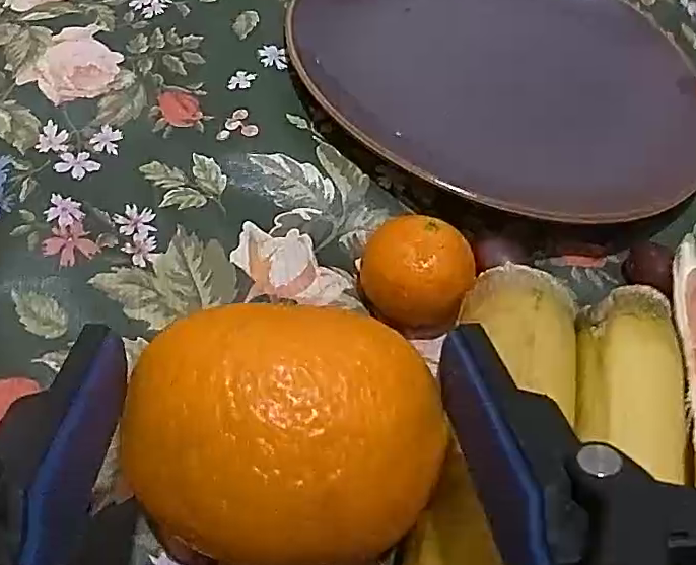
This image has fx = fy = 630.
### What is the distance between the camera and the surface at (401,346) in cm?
12.1 cm

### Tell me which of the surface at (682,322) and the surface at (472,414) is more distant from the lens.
the surface at (682,322)

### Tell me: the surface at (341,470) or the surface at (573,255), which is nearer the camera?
the surface at (341,470)

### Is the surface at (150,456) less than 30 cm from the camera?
yep

